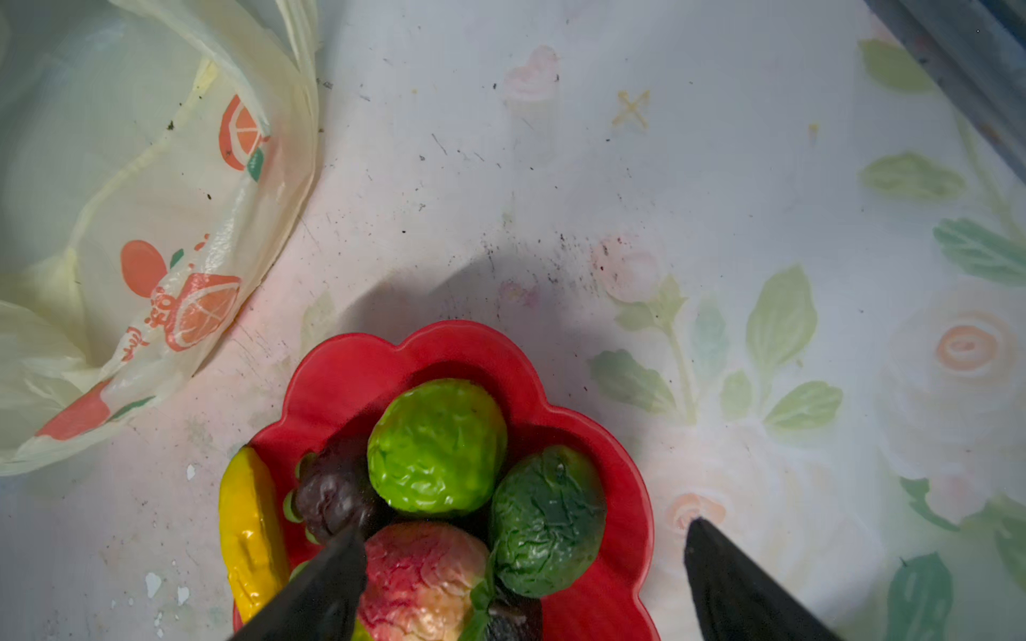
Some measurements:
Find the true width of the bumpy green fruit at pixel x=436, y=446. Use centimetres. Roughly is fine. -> 7cm
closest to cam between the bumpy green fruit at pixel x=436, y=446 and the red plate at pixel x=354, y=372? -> the bumpy green fruit
